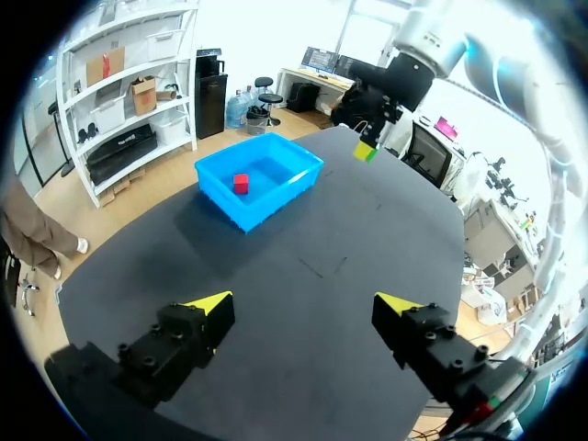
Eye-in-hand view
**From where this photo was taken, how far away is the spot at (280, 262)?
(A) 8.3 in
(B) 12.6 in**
B

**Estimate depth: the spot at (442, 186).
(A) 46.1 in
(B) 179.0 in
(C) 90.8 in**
A

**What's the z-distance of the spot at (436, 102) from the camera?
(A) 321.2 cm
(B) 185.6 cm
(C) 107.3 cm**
B

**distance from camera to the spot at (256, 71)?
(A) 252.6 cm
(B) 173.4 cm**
B

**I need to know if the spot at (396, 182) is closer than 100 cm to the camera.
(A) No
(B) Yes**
B

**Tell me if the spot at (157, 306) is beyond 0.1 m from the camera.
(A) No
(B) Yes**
B

